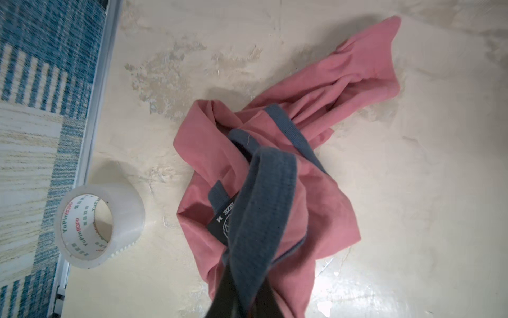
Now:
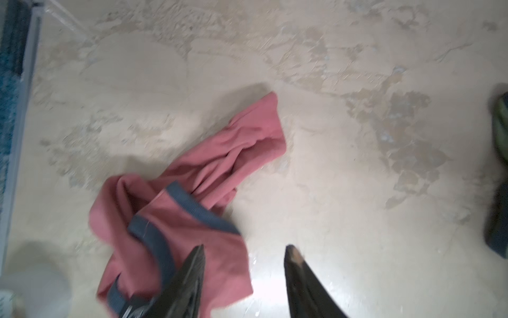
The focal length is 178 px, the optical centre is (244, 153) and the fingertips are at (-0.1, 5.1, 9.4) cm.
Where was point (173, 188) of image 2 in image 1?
[273, 109]
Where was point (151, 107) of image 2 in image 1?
[237, 37]
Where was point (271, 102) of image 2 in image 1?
[391, 29]
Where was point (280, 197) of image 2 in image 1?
[380, 149]
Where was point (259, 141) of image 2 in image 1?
[364, 79]
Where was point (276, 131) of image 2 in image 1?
[387, 69]
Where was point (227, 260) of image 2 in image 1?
[329, 198]
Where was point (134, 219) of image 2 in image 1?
[233, 131]
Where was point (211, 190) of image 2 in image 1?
[308, 122]
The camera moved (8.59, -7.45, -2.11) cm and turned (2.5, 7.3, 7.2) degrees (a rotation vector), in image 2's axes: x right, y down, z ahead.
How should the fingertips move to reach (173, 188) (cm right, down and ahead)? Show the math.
In image 1: (273, 109)
Lens distortion: small
With the camera's turn undone = (273, 109) rotated by (-2.5, -7.3, -7.2) degrees = (245, 116)
Shift in x = 245 − 173 = 72 px
Pixels from centre = 245 − 244 = 1 px
Depth = (focal length × move right − pixels from centre × move ahead) / shift = (178 × 8.59 − 1 × (-2.11)) / 72 = (1529.02 − (-2.11)) / 72 = 1531.13 / 72 = 21.3 cm
Right of the camera ≈ -8.4 cm
Down from the camera ≈ 3.8 cm
Offset = (right, down, depth) − fingertips = (-8.4, 3.8, 21.3) − (-0.1, 5.1, 9.4) = (-8.3, -1.3, 11.9) cm
Between the fingers? no
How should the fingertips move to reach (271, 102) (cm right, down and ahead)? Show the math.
In image 1: (391, 29)
Lens distortion: small
With the camera's turn undone = (391, 29) rotated by (-2.5, -7.3, -7.2) degrees = (339, 36)
Shift in x = 339 − 271 = 68 px
Pixels from centre = 339 − 244 = 95 px
Depth = (focal length × move right − pixels from centre × move ahead) / shift = (178 × 8.59 − 95 × (-2.11)) / 68 = (1529.02 − (-200.45)) / 68 = 1729.47 / 68 = 25.4 cm
Right of the camera ≈ 3.8 cm
Down from the camera ≈ -6.9 cm
Offset = (right, down, depth) − fingertips = (3.8, -6.9, 25.4) − (-0.1, 5.1, 9.4) = (3.9, -12.0, 16.0) cm
Between the fingers? no
